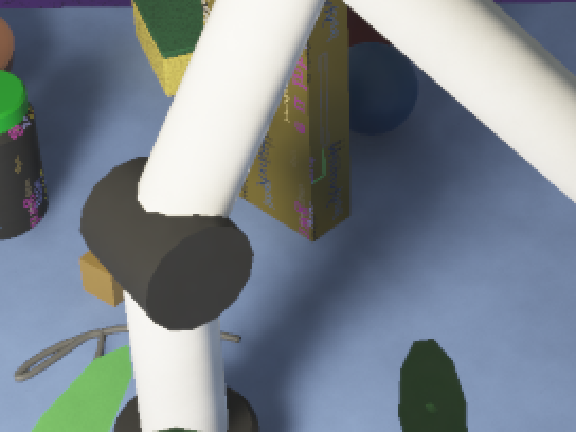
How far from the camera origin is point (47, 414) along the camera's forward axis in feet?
1.527

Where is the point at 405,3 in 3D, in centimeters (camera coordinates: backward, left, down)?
(-76.8, -5.5, -9.9)

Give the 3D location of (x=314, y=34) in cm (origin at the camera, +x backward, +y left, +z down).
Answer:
(-98.0, -1.6, -10.8)

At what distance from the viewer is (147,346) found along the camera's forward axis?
0.847m

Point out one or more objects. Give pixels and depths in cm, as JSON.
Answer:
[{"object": "ball", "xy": [380, 87], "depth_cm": 112.1}]

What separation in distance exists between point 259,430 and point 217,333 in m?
0.088

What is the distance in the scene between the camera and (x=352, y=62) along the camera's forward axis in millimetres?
1128

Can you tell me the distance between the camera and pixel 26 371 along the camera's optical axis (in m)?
0.995

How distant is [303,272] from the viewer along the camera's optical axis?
41.76 inches

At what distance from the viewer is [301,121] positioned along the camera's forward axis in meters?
1.021

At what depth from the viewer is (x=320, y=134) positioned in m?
1.032

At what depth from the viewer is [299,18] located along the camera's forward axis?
763 millimetres
